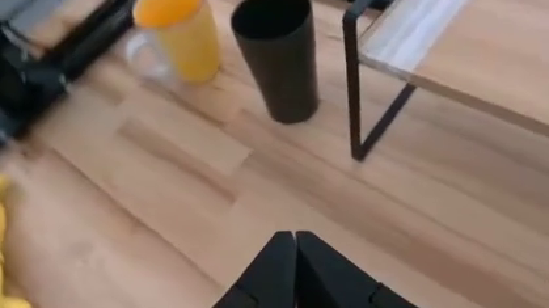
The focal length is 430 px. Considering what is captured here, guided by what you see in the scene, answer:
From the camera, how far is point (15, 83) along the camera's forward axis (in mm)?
551

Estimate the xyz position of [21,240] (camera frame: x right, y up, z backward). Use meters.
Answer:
(-0.294, -0.100, -0.475)

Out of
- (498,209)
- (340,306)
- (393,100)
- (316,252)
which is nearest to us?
(340,306)

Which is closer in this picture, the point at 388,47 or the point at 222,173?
the point at 388,47

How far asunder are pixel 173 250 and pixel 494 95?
0.319 metres

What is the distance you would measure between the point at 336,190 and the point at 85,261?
0.908ft

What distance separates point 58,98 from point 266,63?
1.187 feet

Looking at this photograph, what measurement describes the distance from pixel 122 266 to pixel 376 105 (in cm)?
32.7

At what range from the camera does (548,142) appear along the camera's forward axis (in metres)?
0.418

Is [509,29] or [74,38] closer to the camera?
[509,29]

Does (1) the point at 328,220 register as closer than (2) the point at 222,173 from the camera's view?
Yes

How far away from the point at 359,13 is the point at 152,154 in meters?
0.310

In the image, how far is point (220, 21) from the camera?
0.625 meters

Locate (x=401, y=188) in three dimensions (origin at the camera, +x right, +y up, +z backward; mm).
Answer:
(125, -34, -422)

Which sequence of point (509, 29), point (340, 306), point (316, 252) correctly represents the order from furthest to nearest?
point (509, 29) > point (316, 252) > point (340, 306)

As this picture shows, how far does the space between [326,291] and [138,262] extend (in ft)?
1.300

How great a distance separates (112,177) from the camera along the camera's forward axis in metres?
0.501

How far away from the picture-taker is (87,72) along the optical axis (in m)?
0.622

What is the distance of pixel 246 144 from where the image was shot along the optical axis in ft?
1.603

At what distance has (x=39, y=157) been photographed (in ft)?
1.785

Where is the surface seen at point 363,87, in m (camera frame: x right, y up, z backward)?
(0.104, 0.077, -0.504)

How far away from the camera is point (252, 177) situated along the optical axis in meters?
0.463

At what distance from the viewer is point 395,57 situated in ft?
1.031
